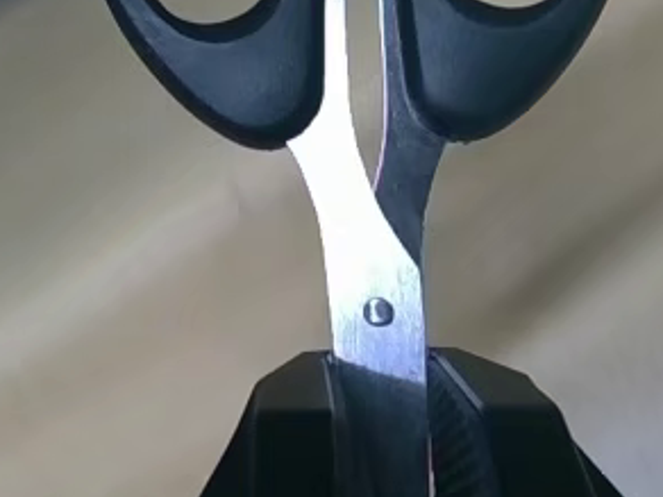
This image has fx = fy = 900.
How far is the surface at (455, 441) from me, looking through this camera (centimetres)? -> Around 8.3 cm.
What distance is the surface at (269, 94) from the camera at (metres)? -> Estimated at 0.096 m.
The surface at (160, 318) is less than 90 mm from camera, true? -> No
